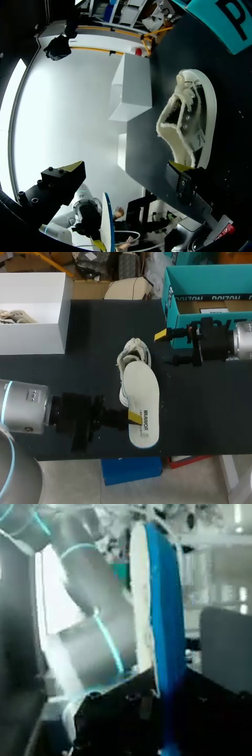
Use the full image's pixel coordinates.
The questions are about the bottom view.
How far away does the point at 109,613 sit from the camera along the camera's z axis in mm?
391

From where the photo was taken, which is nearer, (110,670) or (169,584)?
(169,584)

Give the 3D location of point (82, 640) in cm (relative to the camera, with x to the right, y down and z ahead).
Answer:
(-6.0, 1.6, 38.1)

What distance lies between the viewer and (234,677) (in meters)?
0.534

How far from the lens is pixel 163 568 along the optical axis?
0.105 meters

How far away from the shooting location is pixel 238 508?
1717mm

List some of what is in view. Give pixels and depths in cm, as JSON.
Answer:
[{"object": "insole", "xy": [162, 630], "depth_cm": 10.2}]

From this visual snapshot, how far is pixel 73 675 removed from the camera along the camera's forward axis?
0.388m

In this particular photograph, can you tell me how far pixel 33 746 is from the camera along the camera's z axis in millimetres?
4898

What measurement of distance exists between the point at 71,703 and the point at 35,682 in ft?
20.084

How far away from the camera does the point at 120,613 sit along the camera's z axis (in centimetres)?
39.5

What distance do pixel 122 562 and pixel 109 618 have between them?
250.3 centimetres

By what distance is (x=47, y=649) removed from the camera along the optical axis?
388 mm

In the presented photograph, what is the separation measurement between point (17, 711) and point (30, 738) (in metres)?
0.600

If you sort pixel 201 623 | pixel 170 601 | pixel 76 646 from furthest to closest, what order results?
1. pixel 201 623
2. pixel 76 646
3. pixel 170 601

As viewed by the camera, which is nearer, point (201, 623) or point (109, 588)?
point (109, 588)

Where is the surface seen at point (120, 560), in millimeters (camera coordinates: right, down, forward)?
(-61, -722, 2845)

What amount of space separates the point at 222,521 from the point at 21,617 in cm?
497.5
